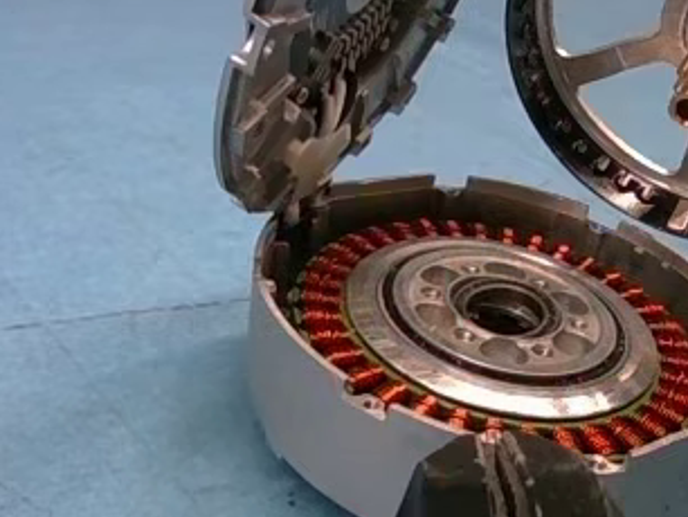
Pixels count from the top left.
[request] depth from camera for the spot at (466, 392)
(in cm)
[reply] 14.4 centimeters
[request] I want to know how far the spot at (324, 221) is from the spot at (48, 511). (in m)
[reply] 0.079 meters
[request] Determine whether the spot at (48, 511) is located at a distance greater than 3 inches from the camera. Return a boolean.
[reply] True
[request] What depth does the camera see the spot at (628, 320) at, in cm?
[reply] 17.0 centimeters
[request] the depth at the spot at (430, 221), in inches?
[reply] 8.1 inches
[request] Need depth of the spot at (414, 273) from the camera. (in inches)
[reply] 6.9 inches
